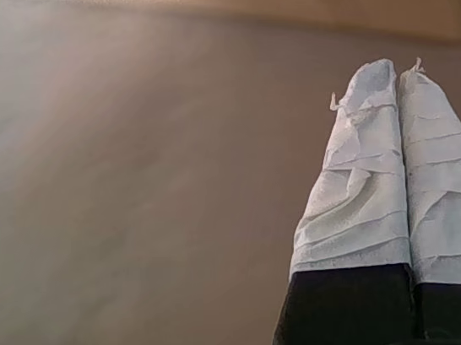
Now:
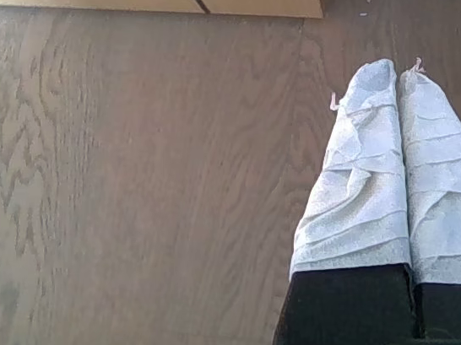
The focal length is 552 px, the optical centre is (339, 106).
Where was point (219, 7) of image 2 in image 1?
[370, 20]
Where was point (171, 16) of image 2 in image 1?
[321, 27]
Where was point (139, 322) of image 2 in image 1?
[263, 316]
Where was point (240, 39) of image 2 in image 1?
[385, 55]
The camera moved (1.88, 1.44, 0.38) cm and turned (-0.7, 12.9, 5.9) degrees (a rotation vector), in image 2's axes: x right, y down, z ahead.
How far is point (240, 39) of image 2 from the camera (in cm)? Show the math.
Match in image 1: (385, 55)
Lens distortion: small
Corrected for the turn = (385, 55) rotated by (0.7, -12.9, -5.9) degrees = (254, 50)
Shift in x = 254 - 240 = 14 px
Pixels from centre = 254 - 339 = -85 px
Depth = (focal length × move right - pixels from centre × move ahead) / shift = (552 × 1.88 - (-85) × 0.38) / 14 = (1037.76 - (-32.3)) / 14 = 1070.06 / 14 = 76.4 cm
